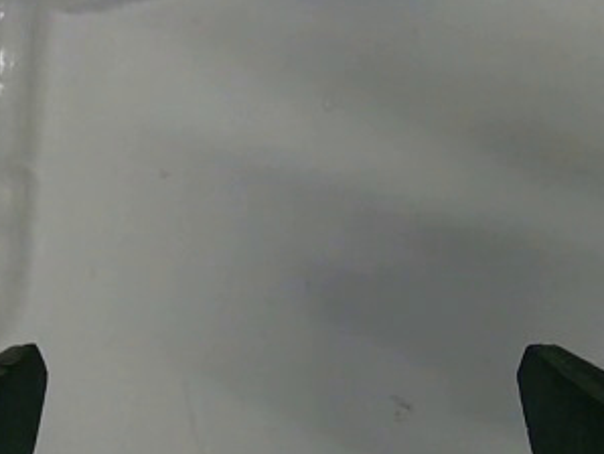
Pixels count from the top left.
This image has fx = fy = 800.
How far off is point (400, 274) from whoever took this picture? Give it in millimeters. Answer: Approx. 274mm.
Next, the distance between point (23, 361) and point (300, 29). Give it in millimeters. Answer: Approx. 182mm.
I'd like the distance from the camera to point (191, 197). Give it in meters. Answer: Approx. 0.314m.
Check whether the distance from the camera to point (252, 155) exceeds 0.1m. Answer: Yes.
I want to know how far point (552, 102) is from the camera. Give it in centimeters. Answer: Approx. 24.7cm.
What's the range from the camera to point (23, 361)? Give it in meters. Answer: Approx. 0.138m.
